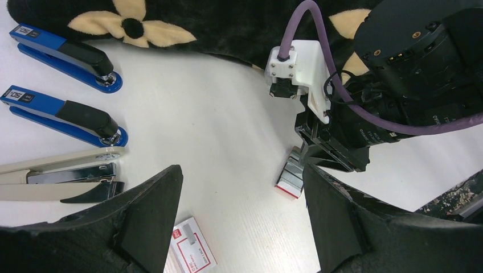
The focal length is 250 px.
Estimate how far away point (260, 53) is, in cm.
39.8
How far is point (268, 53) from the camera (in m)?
0.394
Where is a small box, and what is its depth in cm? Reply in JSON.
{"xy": [190, 247], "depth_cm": 30.8}
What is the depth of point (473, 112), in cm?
17.3
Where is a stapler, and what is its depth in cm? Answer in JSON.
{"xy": [71, 56], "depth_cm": 31.7}
